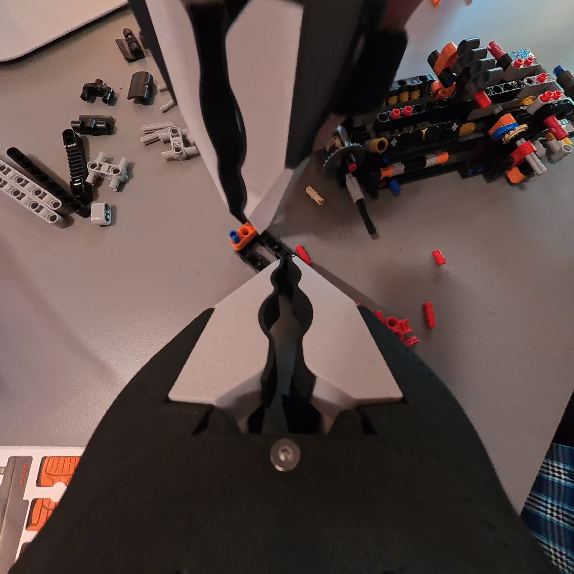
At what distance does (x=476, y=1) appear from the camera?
0.735 feet

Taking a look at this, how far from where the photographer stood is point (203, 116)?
0.322 feet

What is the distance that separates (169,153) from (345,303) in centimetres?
16.3

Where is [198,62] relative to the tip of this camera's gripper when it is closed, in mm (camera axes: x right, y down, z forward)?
(-30, -62, -69)

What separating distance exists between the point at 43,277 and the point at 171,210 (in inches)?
3.51

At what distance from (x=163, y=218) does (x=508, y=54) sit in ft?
0.862

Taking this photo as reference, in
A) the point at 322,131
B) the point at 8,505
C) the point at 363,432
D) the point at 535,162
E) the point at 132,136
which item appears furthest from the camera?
the point at 132,136

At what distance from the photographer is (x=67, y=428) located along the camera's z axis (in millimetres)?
133

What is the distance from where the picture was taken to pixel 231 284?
15.5 cm

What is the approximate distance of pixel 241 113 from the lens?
3.36 inches

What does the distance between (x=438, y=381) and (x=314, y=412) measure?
8.8 cm

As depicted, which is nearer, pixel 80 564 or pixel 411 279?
pixel 80 564

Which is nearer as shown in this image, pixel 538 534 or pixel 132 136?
pixel 538 534

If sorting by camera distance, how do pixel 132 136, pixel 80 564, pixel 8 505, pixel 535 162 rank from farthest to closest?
pixel 132 136, pixel 535 162, pixel 8 505, pixel 80 564

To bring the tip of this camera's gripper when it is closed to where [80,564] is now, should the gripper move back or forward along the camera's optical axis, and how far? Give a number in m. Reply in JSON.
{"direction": "back", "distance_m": 0.115}

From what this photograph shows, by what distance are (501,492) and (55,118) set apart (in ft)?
0.993

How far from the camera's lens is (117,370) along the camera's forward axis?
0.141 meters

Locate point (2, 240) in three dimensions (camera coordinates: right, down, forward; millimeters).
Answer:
(-185, -30, 157)

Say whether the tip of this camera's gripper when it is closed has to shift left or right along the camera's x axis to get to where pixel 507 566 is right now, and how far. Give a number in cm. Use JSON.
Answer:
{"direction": "right", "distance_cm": 3.3}

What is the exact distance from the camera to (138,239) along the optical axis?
16.0cm

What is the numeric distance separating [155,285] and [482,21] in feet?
1.180

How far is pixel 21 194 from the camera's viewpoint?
157 millimetres

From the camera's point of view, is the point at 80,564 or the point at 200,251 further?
the point at 200,251

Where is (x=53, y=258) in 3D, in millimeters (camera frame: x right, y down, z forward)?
(-150, -18, 155)

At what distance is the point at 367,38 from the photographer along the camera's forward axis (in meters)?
0.069

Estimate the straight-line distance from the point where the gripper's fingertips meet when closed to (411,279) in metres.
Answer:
0.084

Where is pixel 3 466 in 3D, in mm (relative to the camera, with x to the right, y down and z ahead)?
(-150, 95, 127)
